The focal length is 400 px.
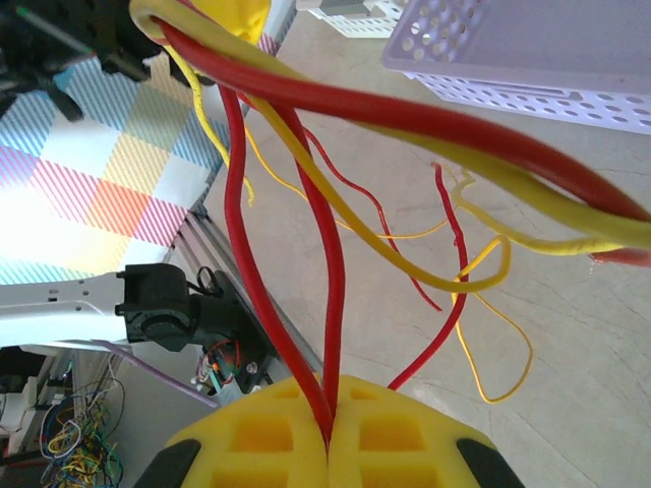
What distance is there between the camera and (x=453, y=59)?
364 mm

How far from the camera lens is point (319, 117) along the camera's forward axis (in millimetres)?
524

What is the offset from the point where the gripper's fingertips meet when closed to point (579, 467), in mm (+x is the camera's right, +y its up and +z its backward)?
(148, -93, -137)

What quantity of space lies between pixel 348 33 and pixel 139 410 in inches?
26.72

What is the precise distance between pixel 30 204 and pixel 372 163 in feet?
1.814

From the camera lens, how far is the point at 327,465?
60 mm

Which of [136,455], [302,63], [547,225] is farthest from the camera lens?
[136,455]

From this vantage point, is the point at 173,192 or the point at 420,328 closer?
the point at 420,328

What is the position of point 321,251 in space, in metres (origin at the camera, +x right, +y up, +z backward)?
(0.001, -0.007, -0.448)

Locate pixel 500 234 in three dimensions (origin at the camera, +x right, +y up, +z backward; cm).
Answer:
(13.3, 0.8, -29.4)

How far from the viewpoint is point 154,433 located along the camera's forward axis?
24.56 inches

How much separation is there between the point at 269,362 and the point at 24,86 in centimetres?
34.5

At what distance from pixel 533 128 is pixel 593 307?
5.58 inches

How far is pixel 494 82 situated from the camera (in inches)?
9.74

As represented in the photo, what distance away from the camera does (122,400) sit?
746 mm

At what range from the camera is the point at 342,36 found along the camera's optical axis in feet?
1.768

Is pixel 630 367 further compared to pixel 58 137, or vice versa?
pixel 58 137

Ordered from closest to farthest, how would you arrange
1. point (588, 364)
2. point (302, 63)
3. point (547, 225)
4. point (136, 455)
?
1. point (588, 364)
2. point (547, 225)
3. point (302, 63)
4. point (136, 455)

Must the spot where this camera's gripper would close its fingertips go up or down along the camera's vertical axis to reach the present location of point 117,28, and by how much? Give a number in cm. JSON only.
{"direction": "up", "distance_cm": 15.4}

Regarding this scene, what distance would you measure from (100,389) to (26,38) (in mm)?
835

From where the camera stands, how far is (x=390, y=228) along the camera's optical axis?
1.260ft

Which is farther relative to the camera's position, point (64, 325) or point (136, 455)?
point (136, 455)

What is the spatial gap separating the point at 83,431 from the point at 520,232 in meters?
0.783

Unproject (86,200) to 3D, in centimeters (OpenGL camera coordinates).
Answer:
(-39.3, 7.5, -66.7)

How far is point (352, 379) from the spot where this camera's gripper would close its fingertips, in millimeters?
10

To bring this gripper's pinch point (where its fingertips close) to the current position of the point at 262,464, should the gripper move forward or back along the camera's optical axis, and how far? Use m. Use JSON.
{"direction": "back", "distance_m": 0.033}

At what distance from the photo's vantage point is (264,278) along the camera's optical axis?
51.7 cm
